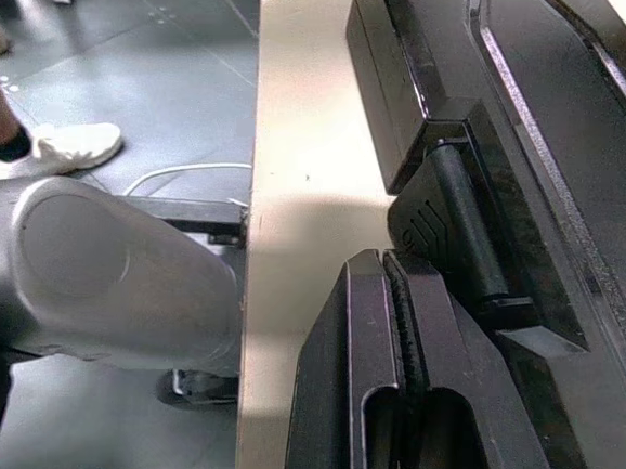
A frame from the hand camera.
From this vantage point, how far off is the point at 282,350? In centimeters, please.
10.3cm
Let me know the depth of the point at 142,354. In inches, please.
11.8in
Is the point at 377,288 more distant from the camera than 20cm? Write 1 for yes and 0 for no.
0
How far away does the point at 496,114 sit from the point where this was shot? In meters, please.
0.092m
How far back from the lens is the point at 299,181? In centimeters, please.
13.0cm
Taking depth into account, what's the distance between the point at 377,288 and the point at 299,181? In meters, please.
0.064m
